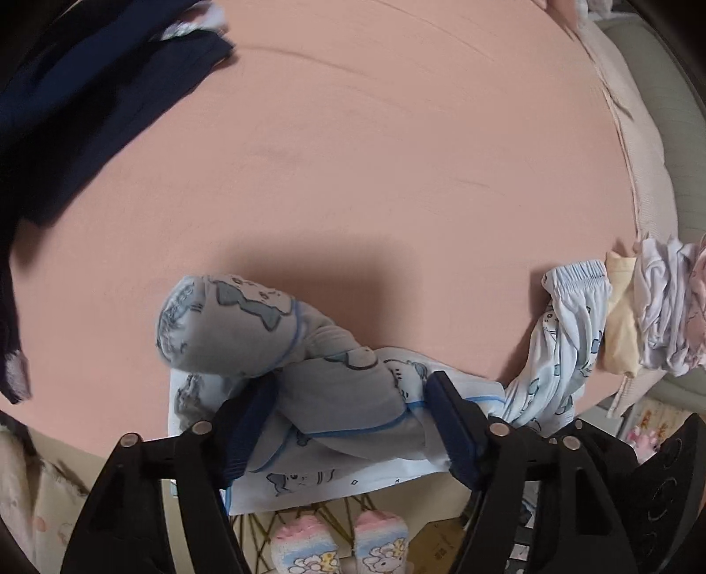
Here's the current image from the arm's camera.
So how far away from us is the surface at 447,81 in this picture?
97 mm
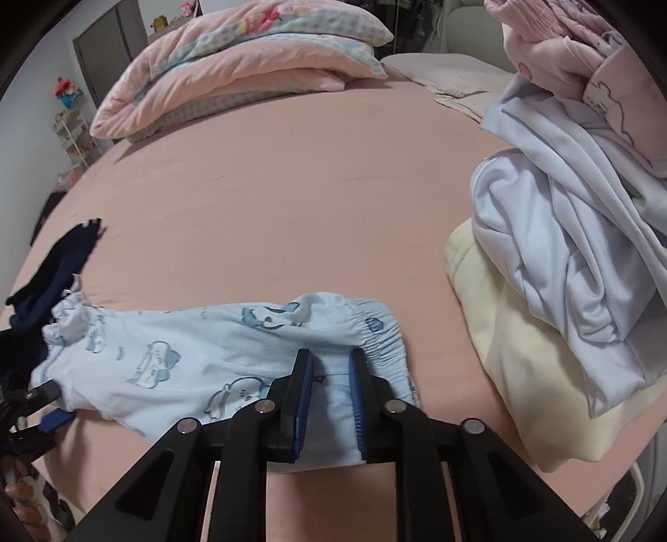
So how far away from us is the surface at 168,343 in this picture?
138 mm
